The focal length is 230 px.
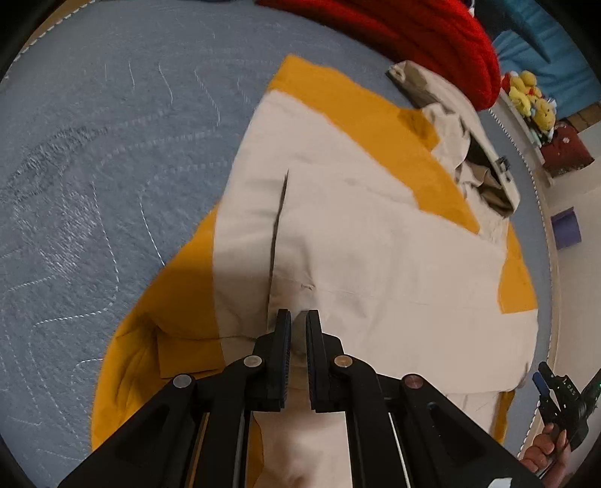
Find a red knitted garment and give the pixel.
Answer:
(431, 33)

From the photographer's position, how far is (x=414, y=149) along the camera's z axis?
0.207 m

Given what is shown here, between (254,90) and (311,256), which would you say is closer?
(311,256)

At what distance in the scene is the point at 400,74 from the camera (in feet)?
0.982

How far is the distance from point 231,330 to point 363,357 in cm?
8.8

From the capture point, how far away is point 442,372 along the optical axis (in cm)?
16.3

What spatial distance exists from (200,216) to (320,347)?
113 millimetres

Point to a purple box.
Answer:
(567, 229)

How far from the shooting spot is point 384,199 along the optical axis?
6.64 inches

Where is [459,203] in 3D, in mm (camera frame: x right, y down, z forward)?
(181, -58, 212)

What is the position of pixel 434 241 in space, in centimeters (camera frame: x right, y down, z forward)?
(12.0, -1.1, 18.2)

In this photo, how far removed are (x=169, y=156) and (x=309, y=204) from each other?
0.113 meters

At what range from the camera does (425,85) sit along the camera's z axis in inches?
10.72

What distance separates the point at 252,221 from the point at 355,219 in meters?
0.069

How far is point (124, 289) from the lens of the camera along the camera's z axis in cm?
11.6

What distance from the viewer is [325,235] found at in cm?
13.9

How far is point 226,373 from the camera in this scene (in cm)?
6.9

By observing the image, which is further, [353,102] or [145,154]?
[353,102]

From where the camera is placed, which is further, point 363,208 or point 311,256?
point 363,208

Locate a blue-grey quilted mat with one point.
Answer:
(94,169)
